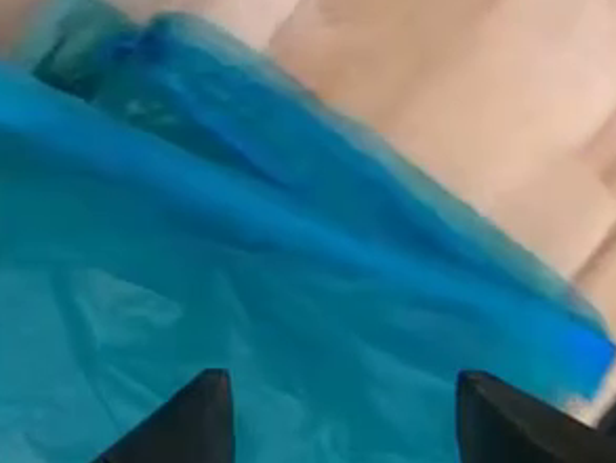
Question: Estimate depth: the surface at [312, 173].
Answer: 190 mm

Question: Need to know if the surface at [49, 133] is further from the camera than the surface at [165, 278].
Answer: no

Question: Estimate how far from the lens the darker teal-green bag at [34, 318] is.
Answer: 178 mm

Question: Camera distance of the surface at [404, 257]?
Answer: 198 mm

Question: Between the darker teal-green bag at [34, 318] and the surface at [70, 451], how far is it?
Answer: 40 mm

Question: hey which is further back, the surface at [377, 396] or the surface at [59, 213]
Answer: the surface at [377, 396]

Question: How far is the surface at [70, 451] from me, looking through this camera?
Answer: 186 mm

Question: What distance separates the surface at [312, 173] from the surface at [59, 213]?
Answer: 67 mm

